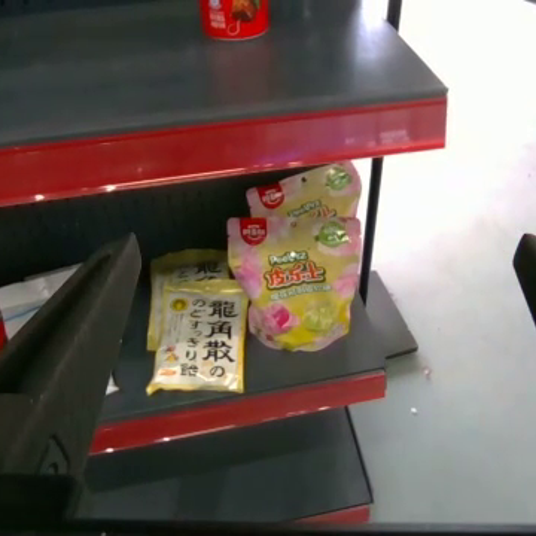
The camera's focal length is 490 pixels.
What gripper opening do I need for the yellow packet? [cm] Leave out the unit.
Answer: 12.0
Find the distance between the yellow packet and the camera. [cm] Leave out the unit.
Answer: 74.3
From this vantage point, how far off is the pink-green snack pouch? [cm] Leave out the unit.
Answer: 65.4
